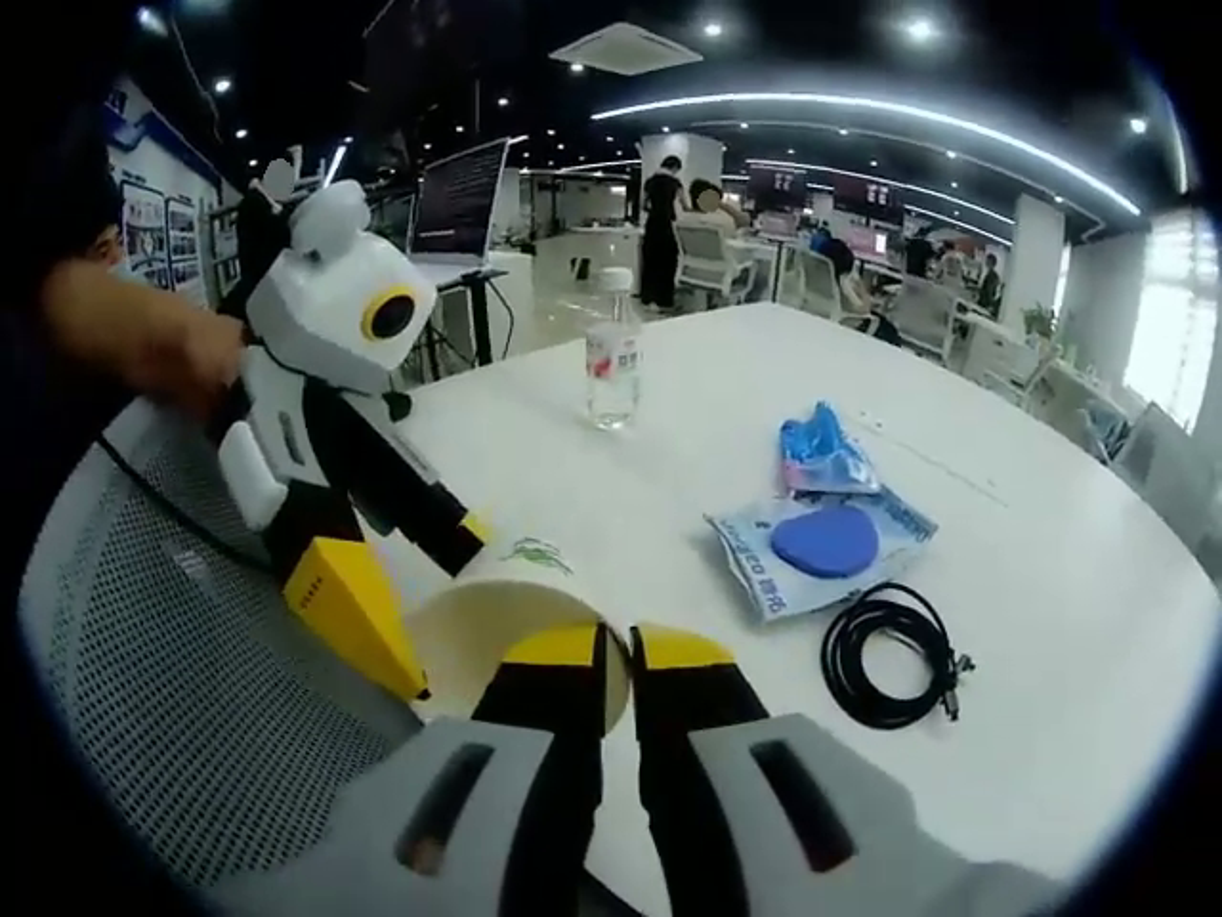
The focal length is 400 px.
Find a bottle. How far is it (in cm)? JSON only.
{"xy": [613, 339], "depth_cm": 39.2}
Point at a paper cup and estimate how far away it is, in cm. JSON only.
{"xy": [524, 587], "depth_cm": 11.1}
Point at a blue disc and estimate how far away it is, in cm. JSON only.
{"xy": [829, 543], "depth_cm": 29.4}
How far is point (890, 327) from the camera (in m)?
2.099
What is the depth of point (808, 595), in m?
0.256
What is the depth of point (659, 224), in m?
3.235
